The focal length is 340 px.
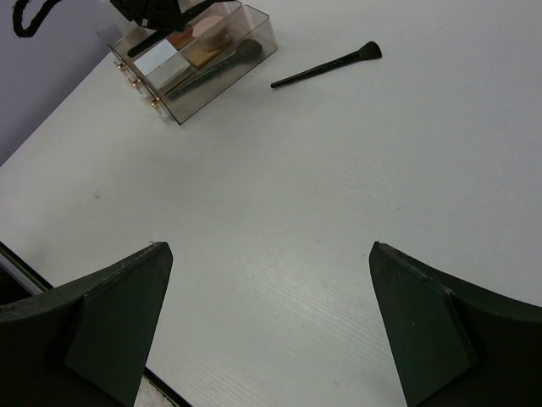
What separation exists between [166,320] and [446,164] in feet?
1.236

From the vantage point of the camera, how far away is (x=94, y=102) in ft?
2.193

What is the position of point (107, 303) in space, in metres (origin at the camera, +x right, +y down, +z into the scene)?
(-0.045, 0.028, 0.093)

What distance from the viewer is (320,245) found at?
383 mm

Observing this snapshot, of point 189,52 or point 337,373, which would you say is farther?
point 189,52

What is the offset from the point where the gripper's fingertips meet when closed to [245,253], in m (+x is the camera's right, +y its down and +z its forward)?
(-0.028, 0.041, 0.257)

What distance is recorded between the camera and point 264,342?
34.8cm

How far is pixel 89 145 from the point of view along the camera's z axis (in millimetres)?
602

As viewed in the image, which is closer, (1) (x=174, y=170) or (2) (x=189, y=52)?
(1) (x=174, y=170)

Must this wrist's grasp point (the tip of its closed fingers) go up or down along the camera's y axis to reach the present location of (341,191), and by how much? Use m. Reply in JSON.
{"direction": "up", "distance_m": 0.034}

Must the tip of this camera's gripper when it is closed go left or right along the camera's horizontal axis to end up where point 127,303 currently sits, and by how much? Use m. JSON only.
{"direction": "left", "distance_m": 0.044}

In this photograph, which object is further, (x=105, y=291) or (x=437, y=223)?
(x=437, y=223)

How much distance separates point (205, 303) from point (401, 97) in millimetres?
372

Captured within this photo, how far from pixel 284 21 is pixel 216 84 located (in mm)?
195

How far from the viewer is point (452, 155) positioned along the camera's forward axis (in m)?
0.390

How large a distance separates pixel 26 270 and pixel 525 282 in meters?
0.633

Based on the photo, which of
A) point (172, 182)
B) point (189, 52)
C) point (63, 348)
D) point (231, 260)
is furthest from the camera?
point (189, 52)

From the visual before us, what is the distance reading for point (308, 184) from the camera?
16.85 inches

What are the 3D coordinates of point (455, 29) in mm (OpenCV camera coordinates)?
(278, -257, 489)

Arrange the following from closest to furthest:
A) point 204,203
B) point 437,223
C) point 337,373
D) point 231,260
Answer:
1. point 337,373
2. point 437,223
3. point 231,260
4. point 204,203

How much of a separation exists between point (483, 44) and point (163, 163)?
494mm

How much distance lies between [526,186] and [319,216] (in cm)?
22.1

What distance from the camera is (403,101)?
0.451 meters

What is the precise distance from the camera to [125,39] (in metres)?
0.648

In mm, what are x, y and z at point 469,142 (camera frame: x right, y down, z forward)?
(240, -72, 393)

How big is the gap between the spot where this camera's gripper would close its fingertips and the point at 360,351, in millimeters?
228

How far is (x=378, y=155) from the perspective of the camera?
420mm
